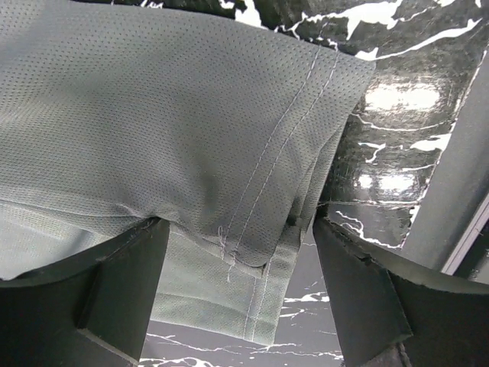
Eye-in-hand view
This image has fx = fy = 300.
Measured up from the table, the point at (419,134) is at 0.0 cm.
